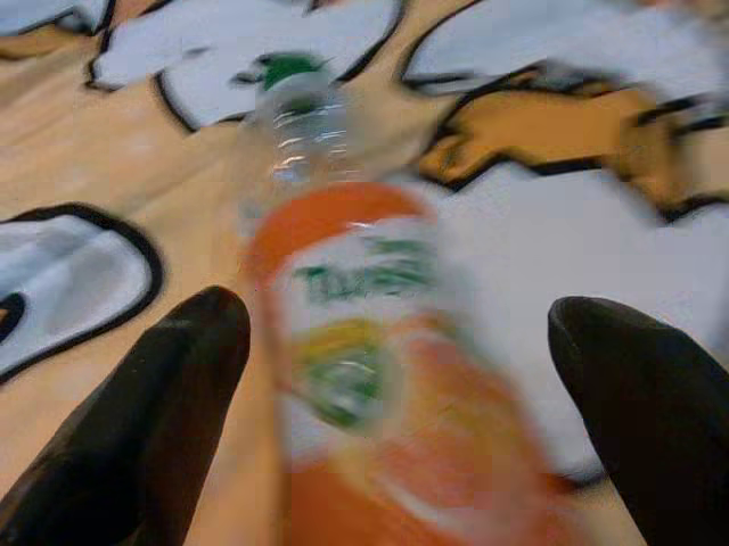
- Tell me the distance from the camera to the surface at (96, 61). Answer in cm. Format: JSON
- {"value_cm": 25.2}
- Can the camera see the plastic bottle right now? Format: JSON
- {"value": true}
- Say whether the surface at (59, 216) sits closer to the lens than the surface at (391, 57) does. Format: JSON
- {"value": true}
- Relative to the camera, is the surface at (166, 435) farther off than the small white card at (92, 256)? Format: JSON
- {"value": null}
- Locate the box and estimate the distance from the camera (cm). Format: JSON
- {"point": null, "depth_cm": null}
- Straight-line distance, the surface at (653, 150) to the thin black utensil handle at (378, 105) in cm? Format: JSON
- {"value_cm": null}
